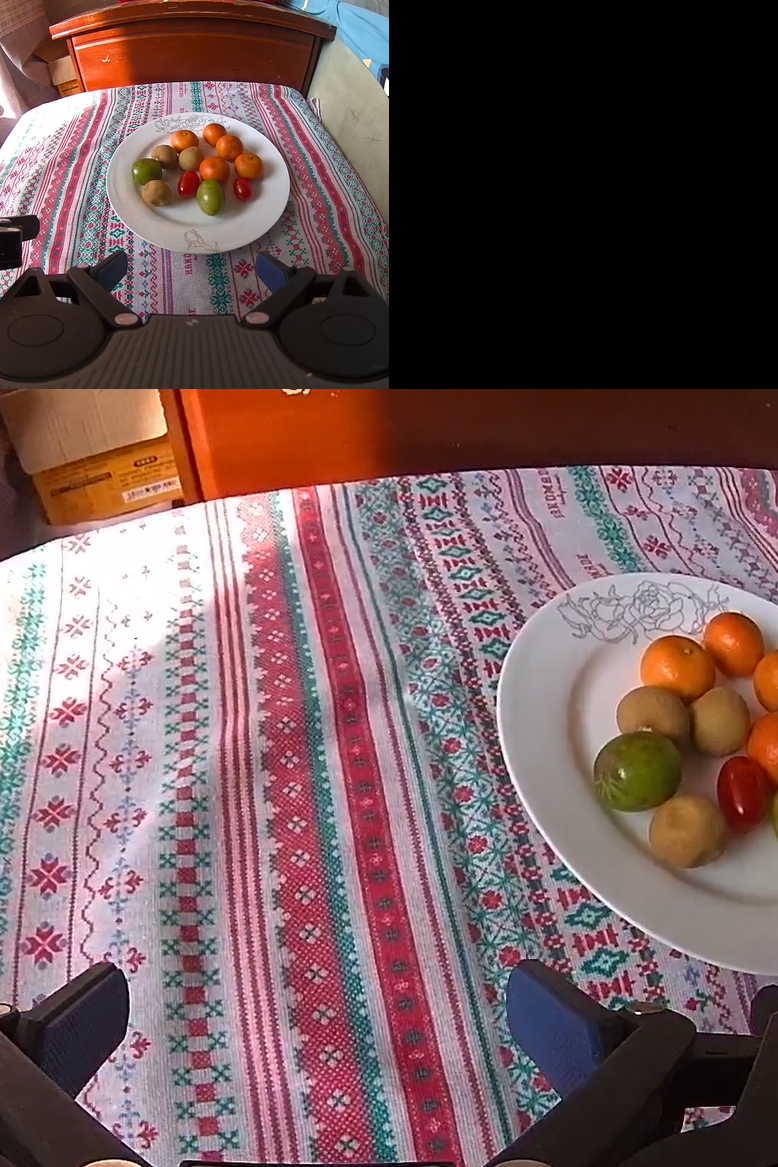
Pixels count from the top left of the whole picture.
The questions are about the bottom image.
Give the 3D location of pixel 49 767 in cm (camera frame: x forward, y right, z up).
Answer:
(27.7, -14.5, 0.5)

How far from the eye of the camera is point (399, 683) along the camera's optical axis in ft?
0.985

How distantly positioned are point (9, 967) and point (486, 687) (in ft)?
0.729

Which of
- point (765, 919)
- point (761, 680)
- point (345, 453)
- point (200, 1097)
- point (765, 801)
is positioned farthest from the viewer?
point (345, 453)

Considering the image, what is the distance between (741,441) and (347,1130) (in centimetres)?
45.2

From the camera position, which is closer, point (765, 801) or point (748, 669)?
point (765, 801)

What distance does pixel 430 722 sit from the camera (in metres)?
0.287

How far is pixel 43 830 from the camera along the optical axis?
256 mm

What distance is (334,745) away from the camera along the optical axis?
0.927 feet

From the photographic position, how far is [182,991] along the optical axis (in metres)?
0.221

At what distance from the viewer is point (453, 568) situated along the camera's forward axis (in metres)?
0.340

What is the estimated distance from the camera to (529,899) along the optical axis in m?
0.244

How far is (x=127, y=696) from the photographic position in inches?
11.81

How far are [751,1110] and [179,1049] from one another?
0.616ft

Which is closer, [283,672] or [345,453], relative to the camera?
[283,672]

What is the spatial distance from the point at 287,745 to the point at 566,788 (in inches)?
4.36

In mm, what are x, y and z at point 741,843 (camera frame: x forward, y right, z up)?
(249, 138, -24)

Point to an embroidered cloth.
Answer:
(224, 767)
